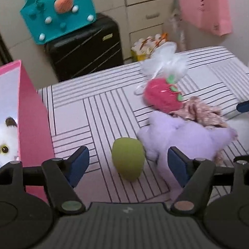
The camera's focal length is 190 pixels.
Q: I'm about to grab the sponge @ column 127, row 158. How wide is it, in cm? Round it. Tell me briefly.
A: Best guess: 4 cm.
